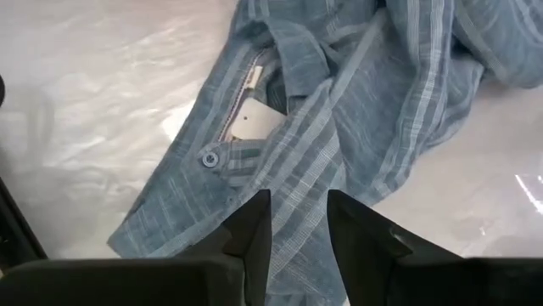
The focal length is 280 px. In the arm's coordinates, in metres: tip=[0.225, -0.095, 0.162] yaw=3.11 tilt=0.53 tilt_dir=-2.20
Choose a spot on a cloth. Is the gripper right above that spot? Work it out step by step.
Cloth: pixel (323, 38)
Spot straight below the gripper: (230, 188)
Gap right in the picture ~ 0.081 m
Gap up in the picture ~ 0.147 m
Picture right, in the arm's axes = (cos(yaw), sin(yaw)) = (cos(3.11), sin(3.11)) = (-1.000, 0.032)
Picture up, in the arm's axes = (-sin(yaw), cos(yaw)) = (-0.032, -1.000)
Move = gap right * picture right + gap up * picture up = 0.081 * (-1.000, 0.032) + 0.147 * (-0.032, -1.000) = (-0.086, -0.144) m
Target = tip + move = (0.225, -0.095) + (-0.086, -0.144) = (0.139, -0.239) m
Distance to move = sqrt((-0.086)**2 + (-0.144)**2) = 0.168 m
Lined up (within 0.02 m)? 0.168 >= 0.02, so no
